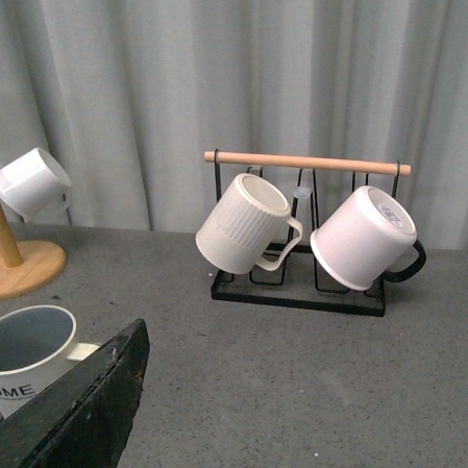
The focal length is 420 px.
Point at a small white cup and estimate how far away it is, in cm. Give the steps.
Location: (32, 181)
Opposite edges: (17, 158), (44, 207)
Size in the image = sqrt((44 - 17)^2 + (207 - 158)^2) = 56 px
Actual size: about 6.7 cm
Distance from the camera = focal length * actual size / size in the image = 420 * 6.7 / 56 = 50.2 cm
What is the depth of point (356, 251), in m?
0.451
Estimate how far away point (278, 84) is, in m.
0.580
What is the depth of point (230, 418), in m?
0.396
